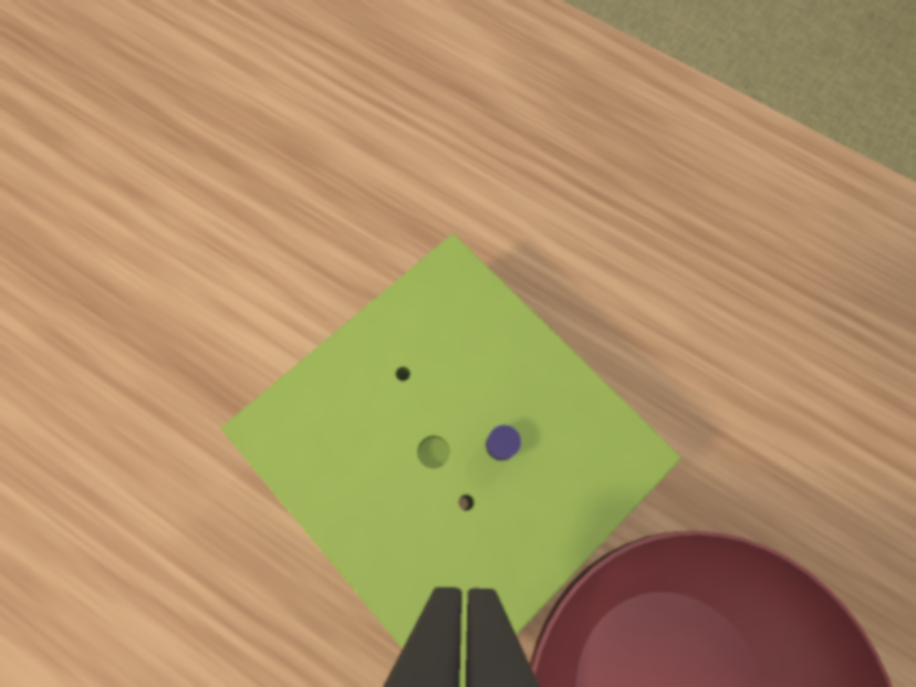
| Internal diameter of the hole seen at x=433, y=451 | 0.008 m |
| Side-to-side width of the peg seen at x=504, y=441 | 0.008 m |
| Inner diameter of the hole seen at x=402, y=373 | 0.004 m |
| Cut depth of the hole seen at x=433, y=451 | 0.005 m |
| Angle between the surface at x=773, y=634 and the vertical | 48 deg |
